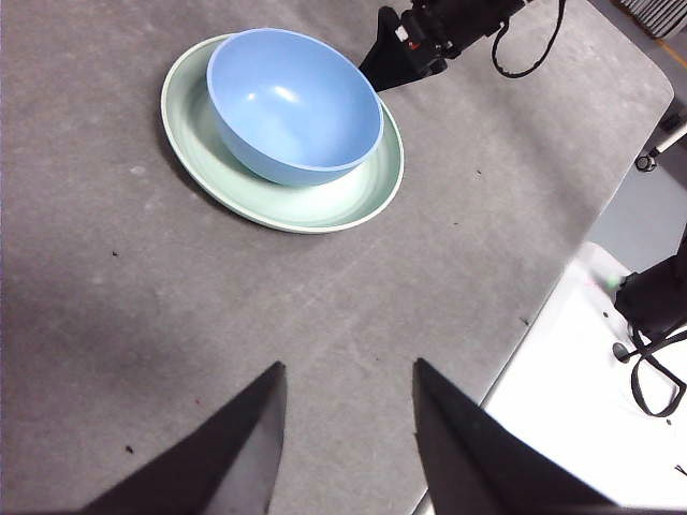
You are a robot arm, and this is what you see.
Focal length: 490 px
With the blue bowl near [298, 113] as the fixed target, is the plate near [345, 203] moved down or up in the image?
Up.

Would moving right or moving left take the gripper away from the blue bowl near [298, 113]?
Right.

